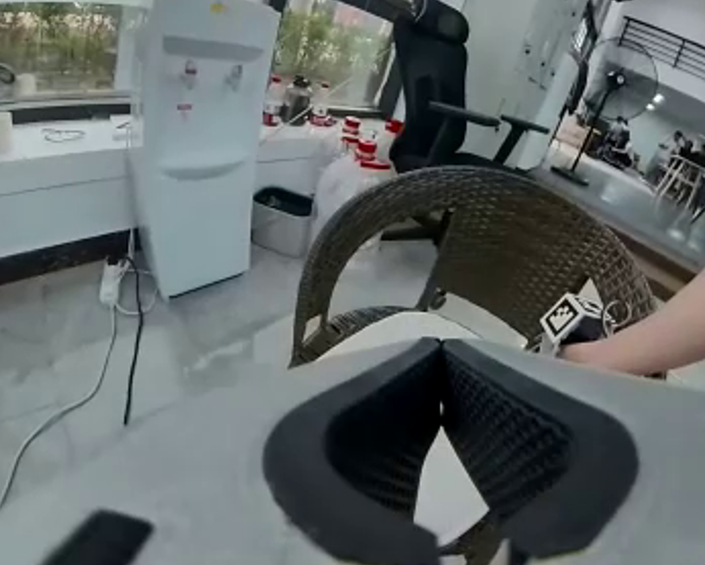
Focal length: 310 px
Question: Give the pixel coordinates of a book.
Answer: No book in this image

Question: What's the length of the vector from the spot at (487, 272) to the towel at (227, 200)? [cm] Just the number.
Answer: Not in the image

